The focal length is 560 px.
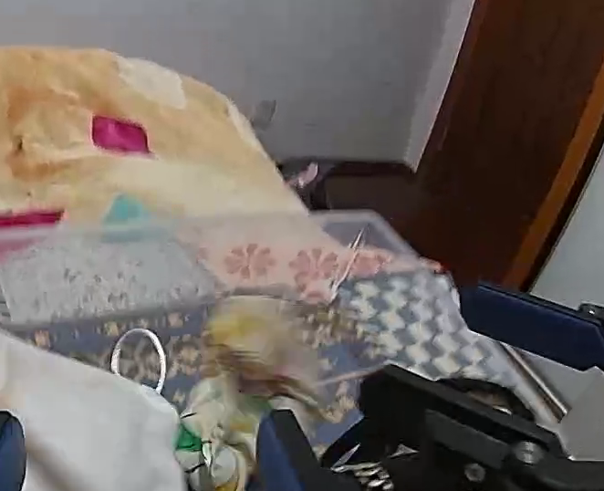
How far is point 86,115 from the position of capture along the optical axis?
2.324 ft

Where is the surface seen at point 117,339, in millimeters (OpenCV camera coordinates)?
(-89, 45, 259)

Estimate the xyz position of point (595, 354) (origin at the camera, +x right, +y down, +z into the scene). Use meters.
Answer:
(0.102, 0.033, 0.170)

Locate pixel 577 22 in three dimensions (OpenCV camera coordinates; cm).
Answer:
(106.3, -80.1, 177.8)

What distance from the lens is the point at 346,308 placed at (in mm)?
352

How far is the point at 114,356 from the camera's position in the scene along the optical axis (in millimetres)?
251

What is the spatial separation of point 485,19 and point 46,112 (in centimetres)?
198.0

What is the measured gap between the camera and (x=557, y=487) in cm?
10.4

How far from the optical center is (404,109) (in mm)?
2385

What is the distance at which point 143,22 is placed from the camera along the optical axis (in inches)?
59.03

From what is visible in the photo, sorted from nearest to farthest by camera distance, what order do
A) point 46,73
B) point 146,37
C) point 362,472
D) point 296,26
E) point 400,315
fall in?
point 362,472 → point 400,315 → point 46,73 → point 146,37 → point 296,26

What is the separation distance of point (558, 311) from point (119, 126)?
2.208ft

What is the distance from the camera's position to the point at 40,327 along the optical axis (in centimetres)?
22.9

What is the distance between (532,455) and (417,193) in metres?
2.453

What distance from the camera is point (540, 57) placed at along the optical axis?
6.346 feet

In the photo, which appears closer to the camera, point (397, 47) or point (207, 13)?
point (207, 13)

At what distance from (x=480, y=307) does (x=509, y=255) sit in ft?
6.840

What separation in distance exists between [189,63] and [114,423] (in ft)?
5.420

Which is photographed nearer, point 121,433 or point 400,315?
point 121,433

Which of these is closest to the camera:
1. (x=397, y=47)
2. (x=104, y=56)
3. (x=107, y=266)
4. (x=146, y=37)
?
(x=107, y=266)

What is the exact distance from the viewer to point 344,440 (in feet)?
0.584

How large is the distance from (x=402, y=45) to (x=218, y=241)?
2116mm
